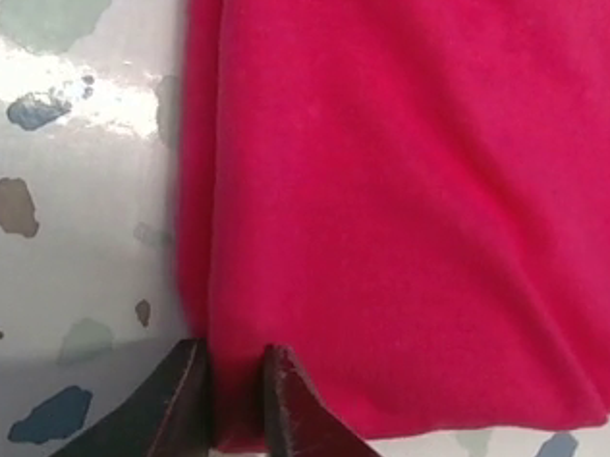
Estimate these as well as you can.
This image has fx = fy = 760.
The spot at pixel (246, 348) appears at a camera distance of 146 mm.
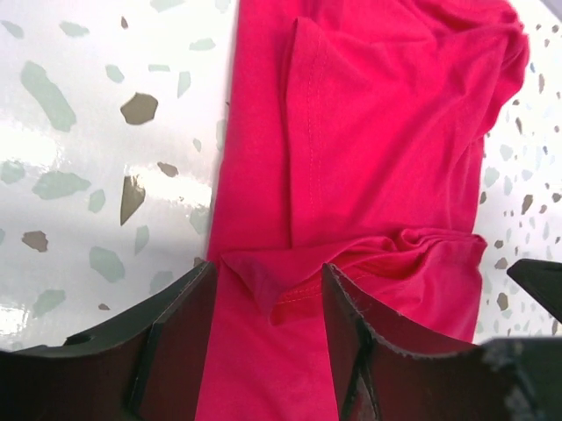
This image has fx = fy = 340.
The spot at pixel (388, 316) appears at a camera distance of 88 mm.
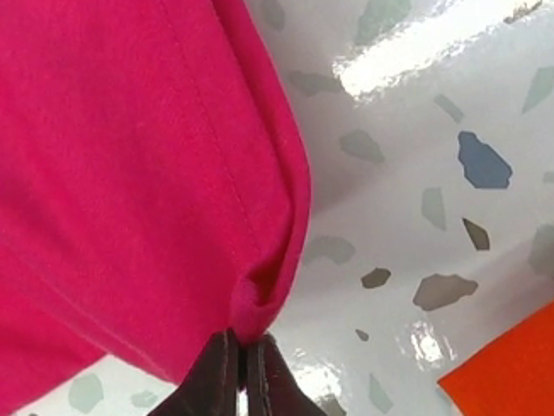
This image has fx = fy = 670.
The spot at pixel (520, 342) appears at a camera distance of 184 mm.
